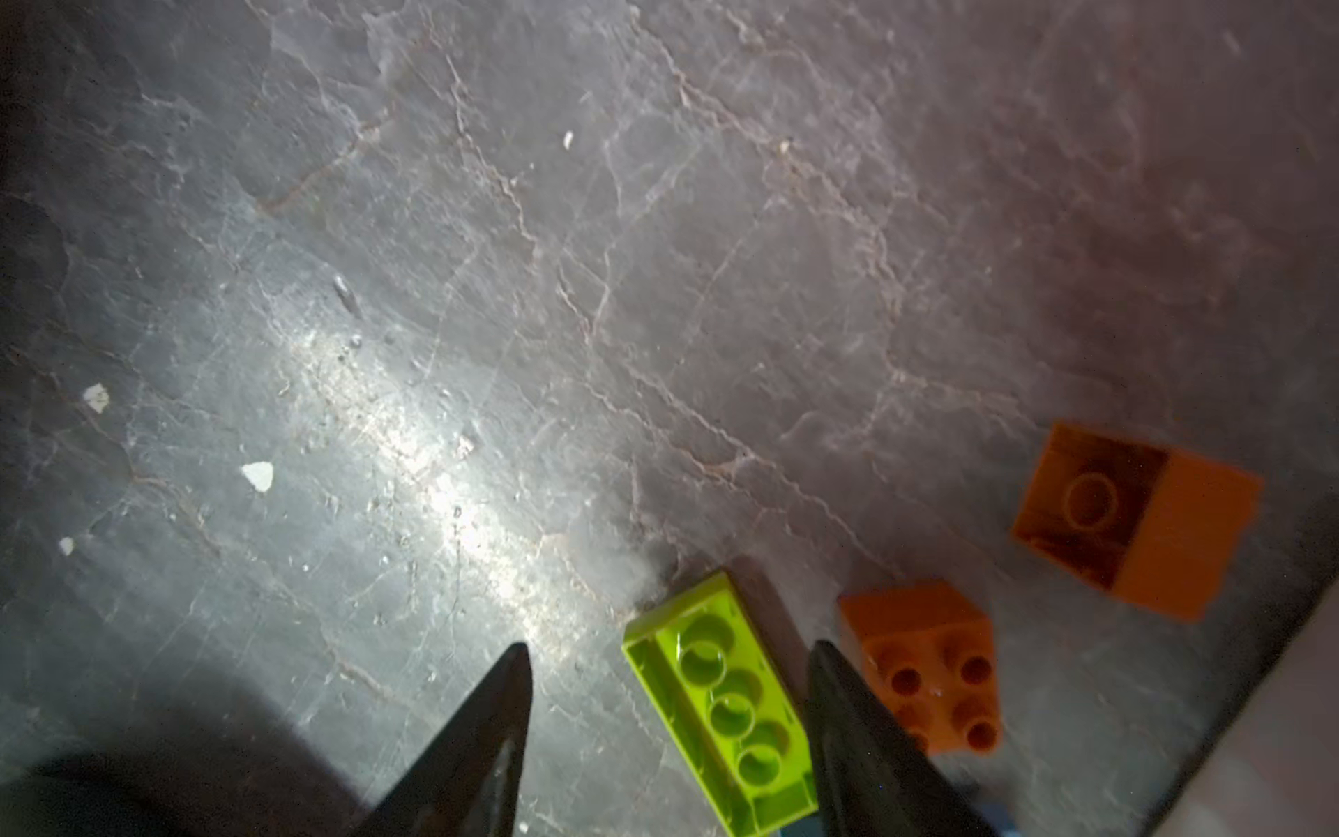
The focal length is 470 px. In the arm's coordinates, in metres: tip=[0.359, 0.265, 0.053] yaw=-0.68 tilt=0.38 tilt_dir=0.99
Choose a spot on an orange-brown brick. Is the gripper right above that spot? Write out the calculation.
Orange-brown brick: at (1137, 513)
Where the gripper would land: (660, 592)
Offset right in the image ≈ 0.105 m
Offset up in the image ≈ 0.027 m
Image right, in the arm's axes = (cos(yaw), sin(yaw)) = (cos(-0.68), sin(-0.68)) = (0.778, -0.629)
Image up, in the arm's axes = (-sin(yaw), cos(yaw)) = (0.629, 0.778)
Move = offset right · image right + offset up · image up = 0.105 · (0.778, -0.629) + 0.027 · (0.629, 0.778) = (0.099, -0.045) m
Goal = tip + move = (0.359, 0.265) + (0.099, -0.045) = (0.458, 0.220) m
Length of the move = √(0.099² + (-0.045)²) = 0.109 m
Lined up (within 0.02 m)? 0.109 ≥ 0.02, so no
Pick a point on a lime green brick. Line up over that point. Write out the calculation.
Lime green brick: at (694, 652)
Where the gripper would land: (660, 592)
Offset right in the image ≈ 0.009 m
Offset up in the image ≈ -0.014 m
Image right, in the arm's axes = (cos(yaw), sin(yaw)) = (cos(-0.68), sin(-0.68)) = (0.778, -0.629)
Image up, in the arm's axes = (-sin(yaw), cos(yaw)) = (0.629, 0.778)
Move = offset right · image right + offset up · image up = 0.009 · (0.778, -0.629) + (-0.014) · (0.629, 0.778) = (-0.002, -0.017) m
Goal = tip + move = (0.359, 0.265) + (-0.002, -0.017) = (0.357, 0.248) m
Length of the move = √((-0.002)² + (-0.017)²) = 0.017 m
Lined up before moving (within 0.02 m)? 0.017 < 0.02, so yes
